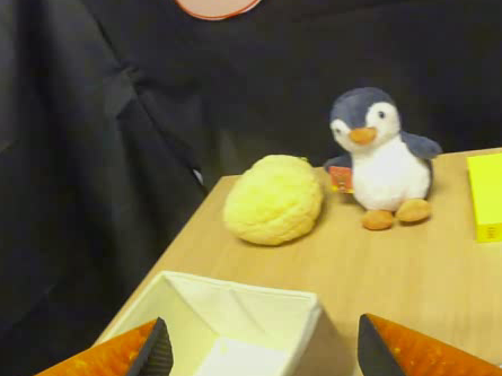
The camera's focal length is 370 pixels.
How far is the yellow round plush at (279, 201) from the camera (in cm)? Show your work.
Physical span ≈ 13.8 cm
Edge pixels: (230, 191), (319, 209)
Span in the image = √((319 - 230)² + (209 - 191)²) = 91 px
Depth = focal length × physical span / span in the image = 370 × 13.8 / 91 = 56.1 cm
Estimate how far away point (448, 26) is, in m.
0.558
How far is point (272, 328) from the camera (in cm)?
34.7
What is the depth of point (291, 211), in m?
0.534
